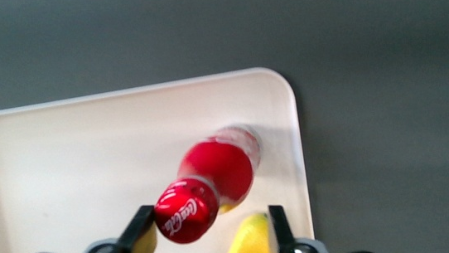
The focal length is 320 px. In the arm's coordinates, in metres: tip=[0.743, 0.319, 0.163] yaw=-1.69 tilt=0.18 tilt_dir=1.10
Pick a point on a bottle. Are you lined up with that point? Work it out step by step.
Bottle: at (217, 170)
Where the gripper would land: (207, 220)
Gap right in the picture ≈ -0.003 m
Gap up in the picture ≈ 0.015 m
Picture right, in the arm's axes = (cos(yaw), sin(yaw)) = (cos(-1.69), sin(-1.69)) = (-0.119, -0.993)
Picture up, in the arm's axes = (-sin(yaw), cos(yaw)) = (0.993, -0.119)
Move = gap right × picture right + gap up × picture up = -0.003 × (-0.119, -0.993) + 0.015 × (0.993, -0.119) = (0.015, 0.001) m
New position = tip + move = (0.743, 0.319) + (0.015, 0.001) = (0.758, 0.320) m
Length of the move = √(0.015² + 0.001²) = 0.015 m
Lined up (within 0.02 m)? 0.015 < 0.02, so yes
